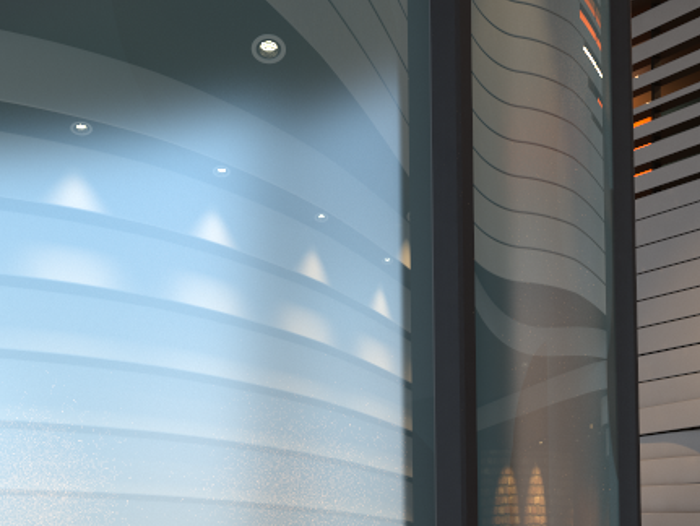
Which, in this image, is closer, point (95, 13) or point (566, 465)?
point (95, 13)

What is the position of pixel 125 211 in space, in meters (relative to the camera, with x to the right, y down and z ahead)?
(-0.14, -0.03, 0.94)

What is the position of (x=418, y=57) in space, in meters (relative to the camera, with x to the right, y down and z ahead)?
(0.06, -0.16, 1.20)

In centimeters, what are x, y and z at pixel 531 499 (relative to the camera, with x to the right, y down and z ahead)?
(17, 21, 128)

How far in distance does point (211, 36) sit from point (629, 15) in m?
0.92

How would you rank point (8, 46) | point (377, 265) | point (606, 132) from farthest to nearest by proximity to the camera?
point (606, 132)
point (377, 265)
point (8, 46)

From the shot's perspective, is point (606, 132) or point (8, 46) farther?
point (606, 132)

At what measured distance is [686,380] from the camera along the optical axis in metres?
9.04

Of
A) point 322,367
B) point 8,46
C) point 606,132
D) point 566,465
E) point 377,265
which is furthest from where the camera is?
point 606,132

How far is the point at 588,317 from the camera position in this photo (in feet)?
4.96

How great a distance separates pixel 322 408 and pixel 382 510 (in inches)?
4.0

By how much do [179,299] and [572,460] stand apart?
58 centimetres

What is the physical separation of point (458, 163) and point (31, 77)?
15.4 inches

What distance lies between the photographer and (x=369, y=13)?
1153 mm

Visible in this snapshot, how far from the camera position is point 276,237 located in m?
1.03

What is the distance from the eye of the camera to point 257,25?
3.44ft

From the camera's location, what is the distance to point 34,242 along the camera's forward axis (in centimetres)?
89

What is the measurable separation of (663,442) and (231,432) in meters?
8.44

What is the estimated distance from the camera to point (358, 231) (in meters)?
1.10

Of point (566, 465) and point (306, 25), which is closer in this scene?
point (306, 25)

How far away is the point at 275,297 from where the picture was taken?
3.34 feet

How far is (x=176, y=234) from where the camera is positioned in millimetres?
961

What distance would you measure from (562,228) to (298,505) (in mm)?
541
